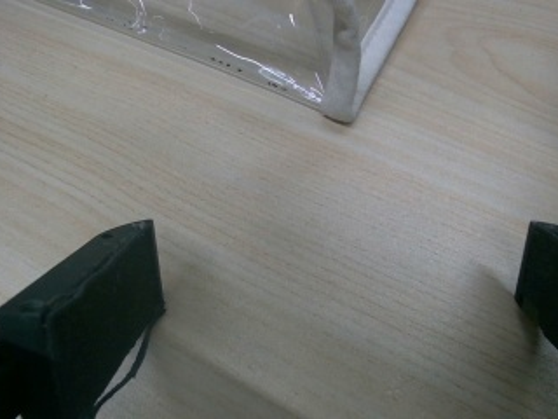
1. Farther one, the spot at pixel (x=541, y=30) or the spot at pixel (x=265, y=402)?
spot at pixel (x=541, y=30)
2. depth of the spot at pixel (x=278, y=208)
I need it in meters. Round it. Leave out the unit.
0.11
3. Along the viewing direction, how far away is the spot at pixel (x=511, y=159)? I need it in meters. Round it. Leave out the unit.
0.12
4. From the spot at pixel (x=278, y=208), how far is the spot at pixel (x=541, y=30)? I need it in meters. Round it. Leave out the unit.
0.13
5. Work out how far the spot at pixel (x=510, y=135) is from the spot at pixel (x=265, y=402). I need it in meters. Round it. Leave out the unit.
0.11
6. How far does the spot at pixel (x=337, y=135) lie from the point of view of this shot? I need it in meters. Round it. Leave out the unit.
0.13
7. Seen from the camera, which is farther off, the spot at pixel (x=54, y=44) or the spot at pixel (x=510, y=135)?
spot at pixel (x=54, y=44)
